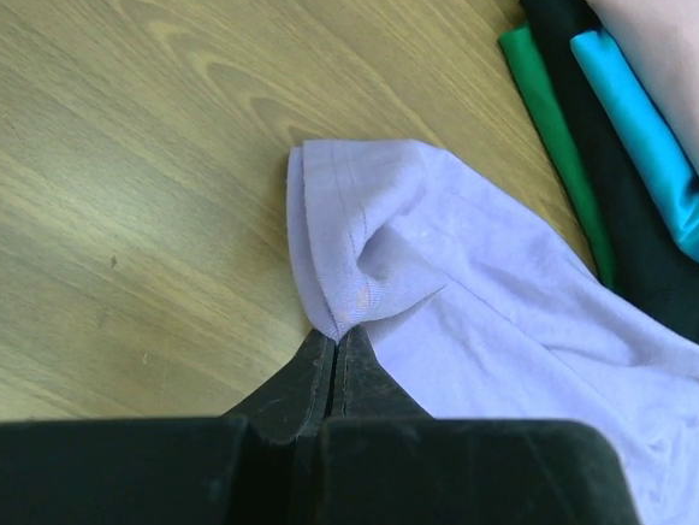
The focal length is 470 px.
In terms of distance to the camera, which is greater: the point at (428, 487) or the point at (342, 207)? the point at (342, 207)
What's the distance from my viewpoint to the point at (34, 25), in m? about 0.209m
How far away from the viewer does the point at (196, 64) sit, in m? about 0.236m
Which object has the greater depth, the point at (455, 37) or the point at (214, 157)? the point at (455, 37)
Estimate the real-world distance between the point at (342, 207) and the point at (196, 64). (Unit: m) about 0.107m
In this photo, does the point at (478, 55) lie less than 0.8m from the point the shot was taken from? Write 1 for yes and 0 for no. 1
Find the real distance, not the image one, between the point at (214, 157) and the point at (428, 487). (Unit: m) about 0.230m
